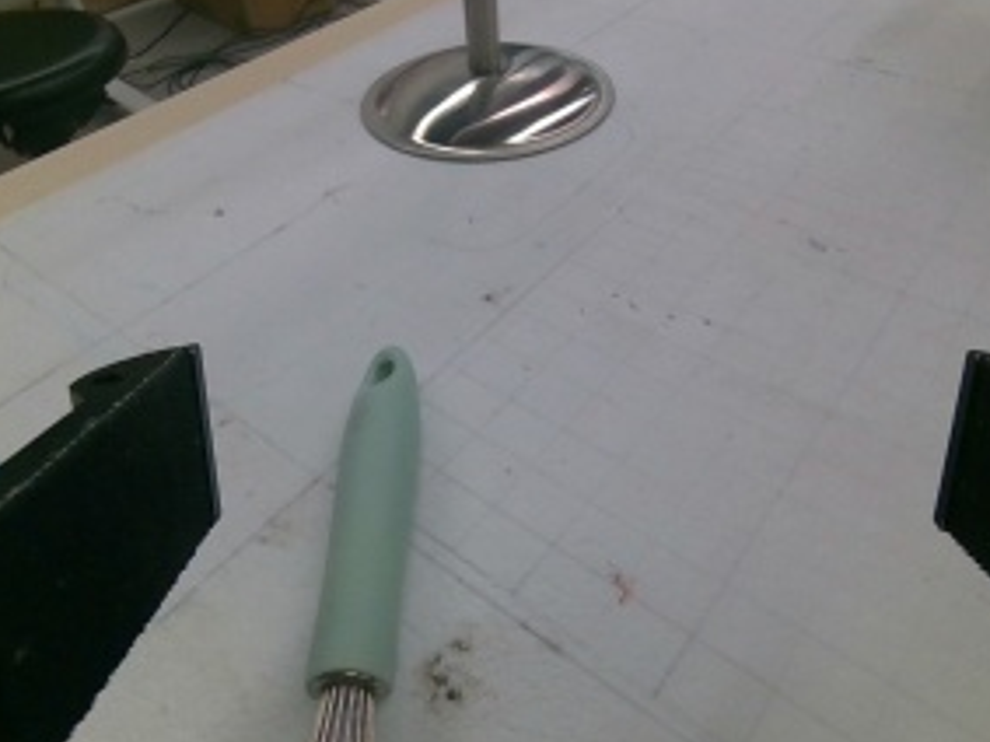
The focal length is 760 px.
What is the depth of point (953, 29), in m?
0.493
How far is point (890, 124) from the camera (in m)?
0.408
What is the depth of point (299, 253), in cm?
35.3
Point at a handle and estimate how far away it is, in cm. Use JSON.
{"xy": [365, 530], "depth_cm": 21.8}
